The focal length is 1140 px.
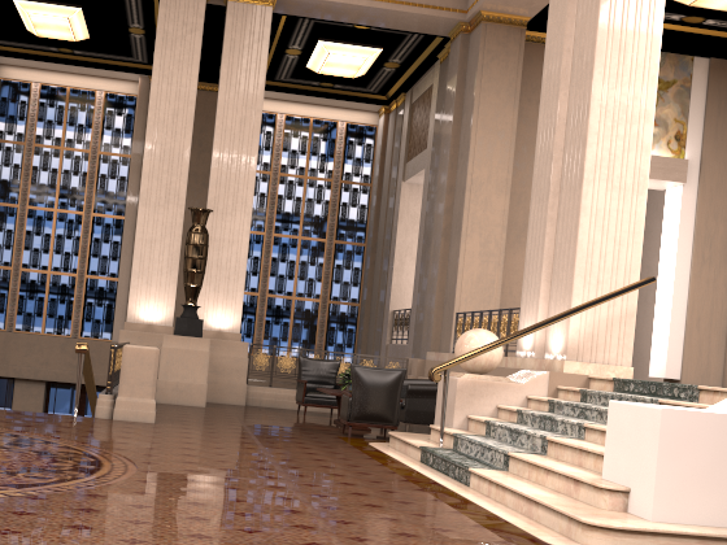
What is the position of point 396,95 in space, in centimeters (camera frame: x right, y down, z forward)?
(68, -367, 2399)

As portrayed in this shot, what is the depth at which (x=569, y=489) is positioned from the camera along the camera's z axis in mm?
7598

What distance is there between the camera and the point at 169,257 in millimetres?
17450

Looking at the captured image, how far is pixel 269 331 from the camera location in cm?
2498

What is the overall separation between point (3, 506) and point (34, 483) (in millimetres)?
1017

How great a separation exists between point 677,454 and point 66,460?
4189 mm

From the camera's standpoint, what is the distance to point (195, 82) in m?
17.7

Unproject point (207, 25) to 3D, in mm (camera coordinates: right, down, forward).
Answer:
(-2710, -4268, 19915)

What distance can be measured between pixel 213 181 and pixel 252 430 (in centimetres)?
609

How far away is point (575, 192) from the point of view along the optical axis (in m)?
12.0

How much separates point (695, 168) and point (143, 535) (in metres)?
15.4

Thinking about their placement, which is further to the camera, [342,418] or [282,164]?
[282,164]

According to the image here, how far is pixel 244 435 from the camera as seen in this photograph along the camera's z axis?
11.7m

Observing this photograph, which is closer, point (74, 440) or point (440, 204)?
point (74, 440)

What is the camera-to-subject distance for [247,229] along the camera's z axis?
17.7 metres

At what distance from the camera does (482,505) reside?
306 inches

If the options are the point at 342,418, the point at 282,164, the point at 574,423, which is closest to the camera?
the point at 574,423

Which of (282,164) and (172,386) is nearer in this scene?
(172,386)

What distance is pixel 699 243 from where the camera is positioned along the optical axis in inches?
742

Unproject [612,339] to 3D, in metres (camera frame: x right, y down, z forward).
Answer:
(2.54, 0.69, 11.76)

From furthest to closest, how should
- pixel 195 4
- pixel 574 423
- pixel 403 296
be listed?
pixel 403 296 > pixel 195 4 > pixel 574 423

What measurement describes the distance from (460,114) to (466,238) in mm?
2143

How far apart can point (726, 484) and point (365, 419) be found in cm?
653
